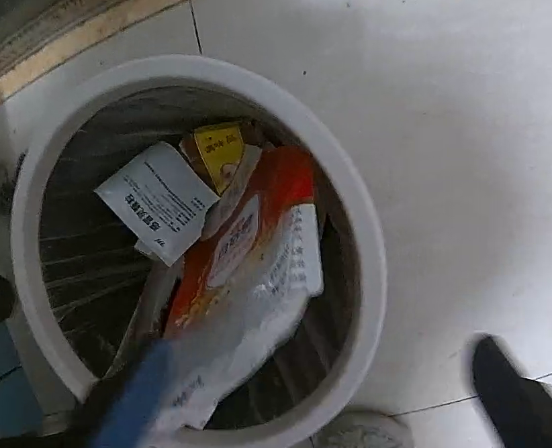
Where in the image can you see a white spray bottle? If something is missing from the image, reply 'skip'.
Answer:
skip
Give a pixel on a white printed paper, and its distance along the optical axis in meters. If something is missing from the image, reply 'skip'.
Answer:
x=157, y=196, 0.31 m
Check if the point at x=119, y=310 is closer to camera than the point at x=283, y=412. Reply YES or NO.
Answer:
NO
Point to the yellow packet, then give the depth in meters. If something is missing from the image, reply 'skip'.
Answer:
x=217, y=149, 0.31 m
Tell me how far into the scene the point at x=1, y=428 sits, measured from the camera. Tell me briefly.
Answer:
The distance from the camera to the point at x=1, y=428 is 0.40 m.
